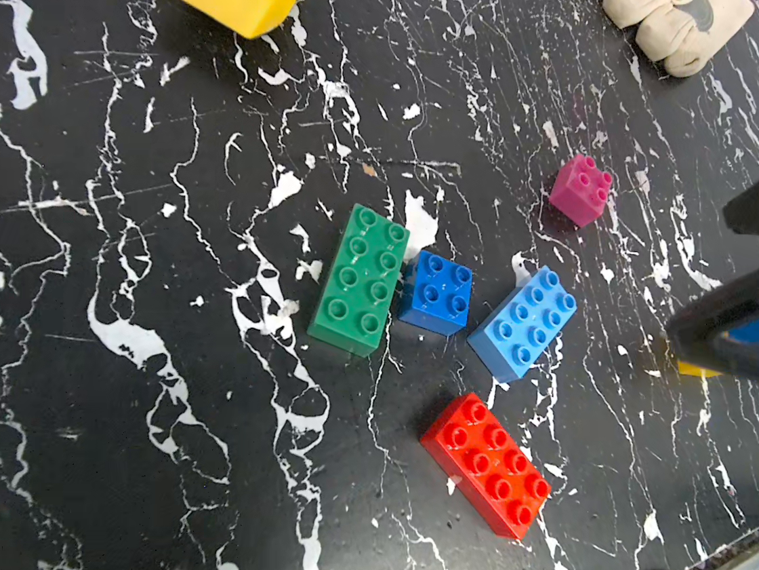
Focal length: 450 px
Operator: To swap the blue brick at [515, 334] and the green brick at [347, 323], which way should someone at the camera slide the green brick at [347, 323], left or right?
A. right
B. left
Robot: A. right
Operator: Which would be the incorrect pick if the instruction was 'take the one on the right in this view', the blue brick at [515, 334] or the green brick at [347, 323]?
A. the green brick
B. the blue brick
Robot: A. the green brick
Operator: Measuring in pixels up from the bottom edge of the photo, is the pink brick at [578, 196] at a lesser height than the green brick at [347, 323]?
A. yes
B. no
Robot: B. no
